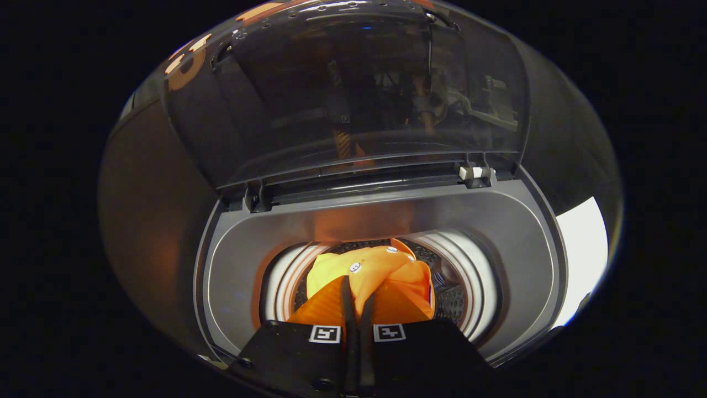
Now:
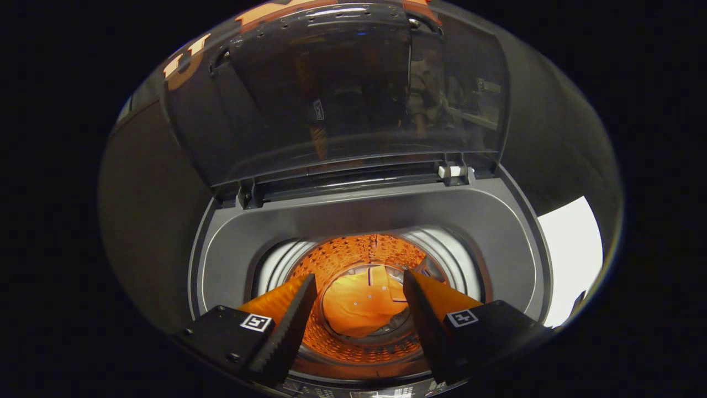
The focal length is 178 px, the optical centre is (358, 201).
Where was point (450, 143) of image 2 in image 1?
[470, 143]
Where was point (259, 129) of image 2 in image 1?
[266, 128]
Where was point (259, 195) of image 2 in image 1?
[267, 197]
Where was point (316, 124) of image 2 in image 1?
[327, 122]
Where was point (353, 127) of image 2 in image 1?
[367, 125]
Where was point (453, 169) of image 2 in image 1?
[475, 170]
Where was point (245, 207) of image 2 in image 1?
[252, 210]
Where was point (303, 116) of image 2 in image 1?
[313, 113]
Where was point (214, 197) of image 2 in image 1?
[219, 200]
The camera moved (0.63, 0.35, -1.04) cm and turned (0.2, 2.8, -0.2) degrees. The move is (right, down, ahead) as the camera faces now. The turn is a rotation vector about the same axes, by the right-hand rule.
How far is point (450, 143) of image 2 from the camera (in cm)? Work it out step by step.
Match in image 1: (470, 143)
Lens distortion: too large to triangulate
Depth by eye ≈ 16.8 cm
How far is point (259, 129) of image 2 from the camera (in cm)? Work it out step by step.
Match in image 1: (266, 128)
Lens distortion: too large to triangulate
Depth by eye ≈ 15.3 cm
